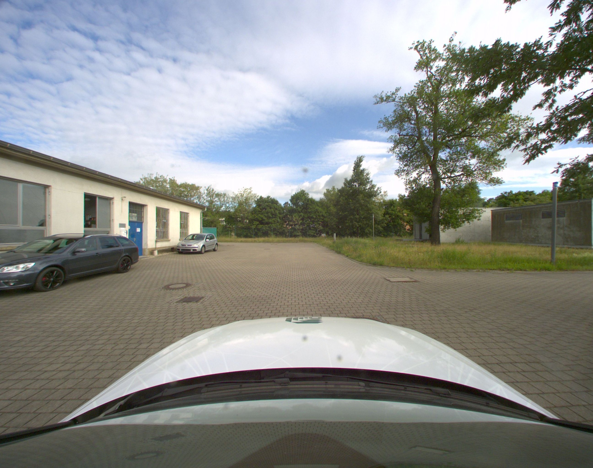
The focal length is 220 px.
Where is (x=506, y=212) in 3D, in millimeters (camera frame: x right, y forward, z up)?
(22375, 24158, 2161)

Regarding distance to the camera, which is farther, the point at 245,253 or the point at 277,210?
the point at 277,210

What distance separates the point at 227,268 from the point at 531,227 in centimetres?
2843

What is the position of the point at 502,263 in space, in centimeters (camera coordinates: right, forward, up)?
(825, 904, -124)

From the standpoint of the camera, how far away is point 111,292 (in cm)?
590

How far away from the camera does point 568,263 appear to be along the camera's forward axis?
361 inches

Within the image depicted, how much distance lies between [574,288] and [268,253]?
13.3 metres

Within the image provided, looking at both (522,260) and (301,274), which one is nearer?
(301,274)

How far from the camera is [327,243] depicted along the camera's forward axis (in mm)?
21203

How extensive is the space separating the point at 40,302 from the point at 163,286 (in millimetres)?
2361

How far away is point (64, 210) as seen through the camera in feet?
29.6

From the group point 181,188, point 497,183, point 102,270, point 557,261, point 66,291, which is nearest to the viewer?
point 66,291

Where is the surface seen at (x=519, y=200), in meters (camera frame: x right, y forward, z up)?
(51.44, 52.08, 7.45)

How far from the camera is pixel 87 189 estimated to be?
9972 millimetres

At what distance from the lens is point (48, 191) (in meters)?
8.50

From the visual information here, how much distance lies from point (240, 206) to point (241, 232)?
5.90 metres

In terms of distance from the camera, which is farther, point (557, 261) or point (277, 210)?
point (277, 210)

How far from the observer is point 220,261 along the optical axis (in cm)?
1145

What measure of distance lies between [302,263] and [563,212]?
24.2 meters

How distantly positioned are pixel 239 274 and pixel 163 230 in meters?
11.0

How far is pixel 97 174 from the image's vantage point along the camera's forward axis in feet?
32.9

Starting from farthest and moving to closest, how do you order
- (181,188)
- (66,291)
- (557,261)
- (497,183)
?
(181,188), (497,183), (557,261), (66,291)

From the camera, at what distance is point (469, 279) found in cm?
684
